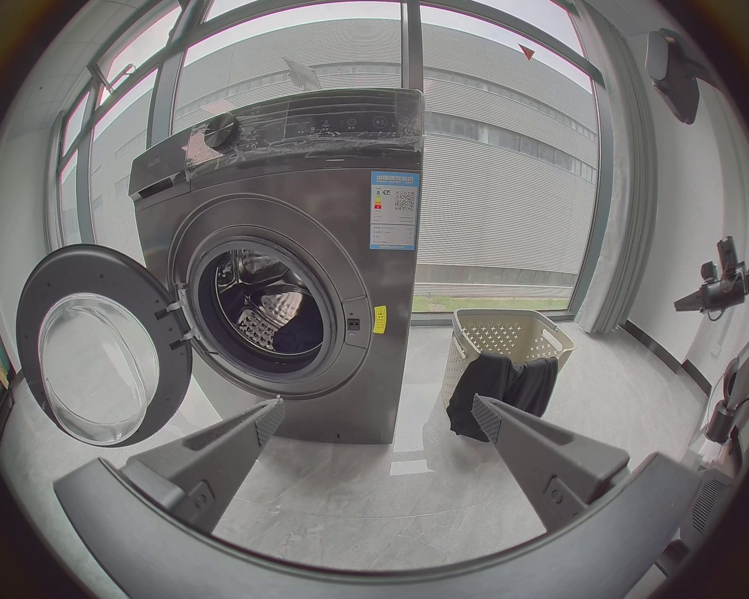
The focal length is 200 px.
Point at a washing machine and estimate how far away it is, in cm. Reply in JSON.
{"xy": [352, 366], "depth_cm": 40.2}
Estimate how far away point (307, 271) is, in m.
0.314
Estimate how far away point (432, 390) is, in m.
0.766
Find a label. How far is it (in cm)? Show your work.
Location: (394, 209)
Edges: (370, 210), (417, 211)
Span in the image = √((417 - 370)² + (211 - 210)²) = 47 px
Real span ≈ 6.6 cm
Distance = focal length · real span / span in the image = 200 · 6.6 / 47 = 28.1 cm
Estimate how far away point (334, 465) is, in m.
0.492
